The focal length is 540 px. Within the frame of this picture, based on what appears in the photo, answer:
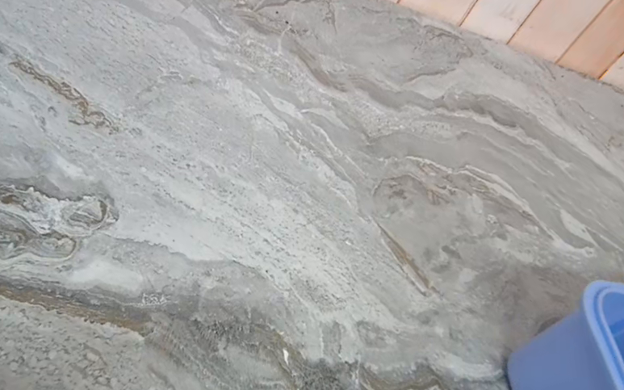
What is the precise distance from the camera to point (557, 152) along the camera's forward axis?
52.3 centimetres

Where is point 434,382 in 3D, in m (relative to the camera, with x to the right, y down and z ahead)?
(0.068, 0.100, 0.312)

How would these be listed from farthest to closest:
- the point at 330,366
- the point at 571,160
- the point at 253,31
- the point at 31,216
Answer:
the point at 571,160, the point at 253,31, the point at 330,366, the point at 31,216

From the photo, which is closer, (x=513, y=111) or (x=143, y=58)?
(x=143, y=58)

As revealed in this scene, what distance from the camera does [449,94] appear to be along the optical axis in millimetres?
497

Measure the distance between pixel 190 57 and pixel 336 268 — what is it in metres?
0.17

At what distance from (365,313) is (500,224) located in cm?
15.7

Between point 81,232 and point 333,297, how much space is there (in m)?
0.14

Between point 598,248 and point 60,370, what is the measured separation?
0.41m

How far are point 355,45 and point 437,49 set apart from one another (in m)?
0.10

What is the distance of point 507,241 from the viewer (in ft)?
1.36

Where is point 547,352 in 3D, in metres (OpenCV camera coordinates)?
(0.128, 0.083, 0.313)

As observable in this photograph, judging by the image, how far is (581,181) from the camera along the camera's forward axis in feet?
1.68

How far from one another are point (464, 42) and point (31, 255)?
45.6cm

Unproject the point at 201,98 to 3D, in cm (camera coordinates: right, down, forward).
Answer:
(-7.5, -5.9, 35.8)

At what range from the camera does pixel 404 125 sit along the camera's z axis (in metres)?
0.44

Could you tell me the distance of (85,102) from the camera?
0.31 metres

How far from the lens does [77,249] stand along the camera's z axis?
0.26 m

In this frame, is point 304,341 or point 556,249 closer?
point 304,341

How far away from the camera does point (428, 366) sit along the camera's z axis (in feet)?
1.04

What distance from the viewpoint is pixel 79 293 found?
24.6 cm

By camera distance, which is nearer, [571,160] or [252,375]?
[252,375]

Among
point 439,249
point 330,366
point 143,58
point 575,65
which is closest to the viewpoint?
point 330,366
